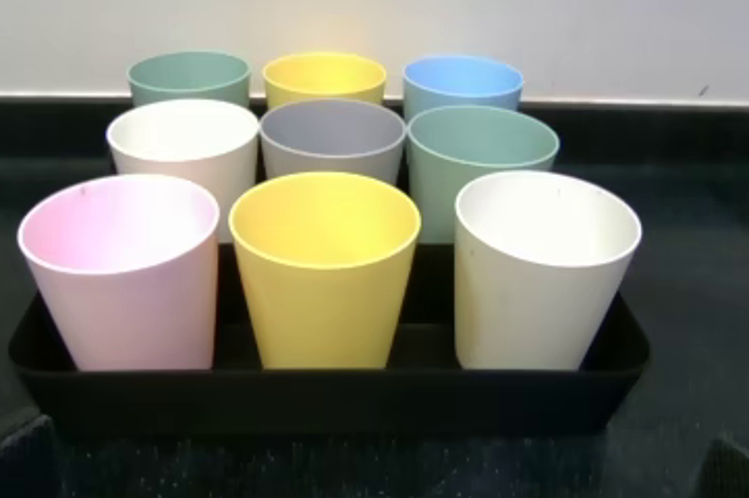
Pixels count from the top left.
Hauling the pink cup at [119, 245] over to the yellow cup at [326, 225], which side of the pink cup at [119, 245] is the trailing side, left or right?
1: left
2: right
Answer:
1
Which half of the photo could you skip when looking for the white cup at [548, 235], right or left?
1: right
2: left
Answer:
2
Scanning the image left to right, which of the white cup at [548, 235] or the yellow cup at [326, 225] would the arm reach last?
1: the white cup
2: the yellow cup
Answer:
1
